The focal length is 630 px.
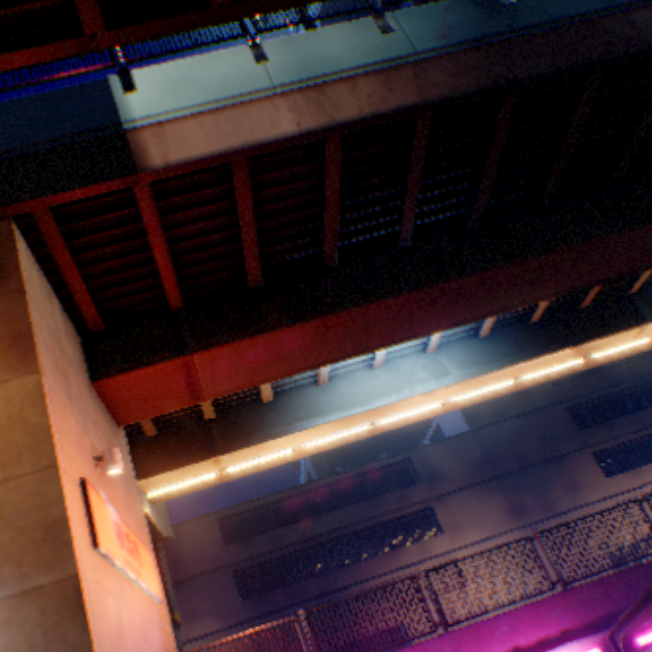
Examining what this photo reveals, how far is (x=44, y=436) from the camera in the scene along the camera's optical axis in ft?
26.9

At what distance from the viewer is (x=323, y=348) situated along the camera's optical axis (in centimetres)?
1474

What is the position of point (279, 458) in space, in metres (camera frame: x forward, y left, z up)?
(19.22, 1.47, -4.24)

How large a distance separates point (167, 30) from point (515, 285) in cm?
961

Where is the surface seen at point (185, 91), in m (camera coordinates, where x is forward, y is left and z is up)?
(12.18, 2.58, 4.11)

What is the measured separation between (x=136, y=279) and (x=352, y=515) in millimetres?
23081

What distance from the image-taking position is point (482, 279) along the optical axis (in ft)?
48.6

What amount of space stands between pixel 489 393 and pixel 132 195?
1359 centimetres

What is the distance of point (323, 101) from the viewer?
40.0 feet

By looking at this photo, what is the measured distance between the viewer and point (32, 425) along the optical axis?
828 cm

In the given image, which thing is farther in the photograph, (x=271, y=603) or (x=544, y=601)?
(x=271, y=603)

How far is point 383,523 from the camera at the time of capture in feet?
107

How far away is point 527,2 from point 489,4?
2.42ft

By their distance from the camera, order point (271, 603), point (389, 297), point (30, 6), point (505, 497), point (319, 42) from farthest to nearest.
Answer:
point (505, 497) → point (271, 603) → point (389, 297) → point (319, 42) → point (30, 6)

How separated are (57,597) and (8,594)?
24.0 inches

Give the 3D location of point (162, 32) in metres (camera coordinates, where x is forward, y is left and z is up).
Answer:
(9.38, 2.29, 3.92)

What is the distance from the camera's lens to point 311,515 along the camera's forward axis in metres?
33.7

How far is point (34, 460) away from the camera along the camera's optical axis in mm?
7989

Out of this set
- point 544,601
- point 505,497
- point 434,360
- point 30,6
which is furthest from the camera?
point 505,497

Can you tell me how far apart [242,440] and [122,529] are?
7.68 meters

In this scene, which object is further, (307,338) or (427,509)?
(427,509)

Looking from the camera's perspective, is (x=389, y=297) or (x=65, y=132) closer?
(x=65, y=132)

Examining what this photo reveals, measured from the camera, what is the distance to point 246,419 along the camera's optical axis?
1821 cm
